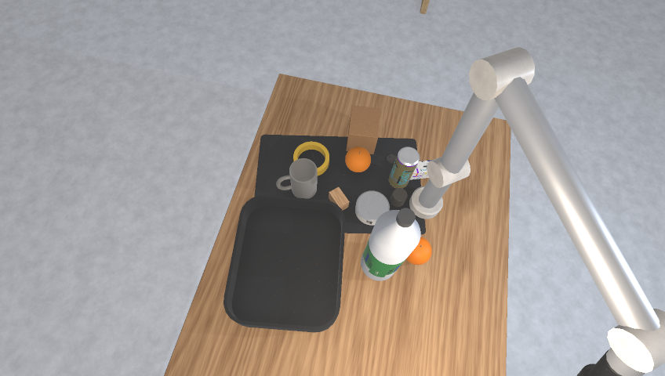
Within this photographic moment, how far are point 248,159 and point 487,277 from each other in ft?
2.246

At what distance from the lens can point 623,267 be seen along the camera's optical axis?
19.97 inches

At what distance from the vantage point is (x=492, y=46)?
2515mm

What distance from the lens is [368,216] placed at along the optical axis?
0.925 meters

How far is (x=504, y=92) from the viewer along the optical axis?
0.545 meters

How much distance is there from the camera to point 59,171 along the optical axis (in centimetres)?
198.4

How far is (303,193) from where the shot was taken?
37.16 inches

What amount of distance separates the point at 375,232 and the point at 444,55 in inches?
83.22

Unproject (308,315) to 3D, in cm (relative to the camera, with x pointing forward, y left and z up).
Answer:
(84.8, 5.4, -28.9)

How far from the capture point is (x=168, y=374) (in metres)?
0.789

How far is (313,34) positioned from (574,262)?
80.43 inches

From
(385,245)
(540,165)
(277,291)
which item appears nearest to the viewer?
(540,165)

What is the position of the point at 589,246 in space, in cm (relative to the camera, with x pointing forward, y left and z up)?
(51.8, -35.6, -8.1)

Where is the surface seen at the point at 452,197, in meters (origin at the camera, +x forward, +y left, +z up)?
(0.998, -0.319, -0.024)

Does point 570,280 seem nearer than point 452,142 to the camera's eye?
No

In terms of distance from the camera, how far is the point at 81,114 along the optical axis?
2144mm

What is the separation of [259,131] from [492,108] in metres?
0.657

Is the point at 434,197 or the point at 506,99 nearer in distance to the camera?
the point at 506,99

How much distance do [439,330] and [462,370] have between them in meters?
0.090

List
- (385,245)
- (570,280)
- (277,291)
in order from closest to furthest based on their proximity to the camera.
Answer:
(385,245)
(277,291)
(570,280)

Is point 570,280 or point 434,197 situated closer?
point 434,197

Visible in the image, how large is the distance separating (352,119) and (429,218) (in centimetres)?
32.6

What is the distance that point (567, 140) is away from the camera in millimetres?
2205
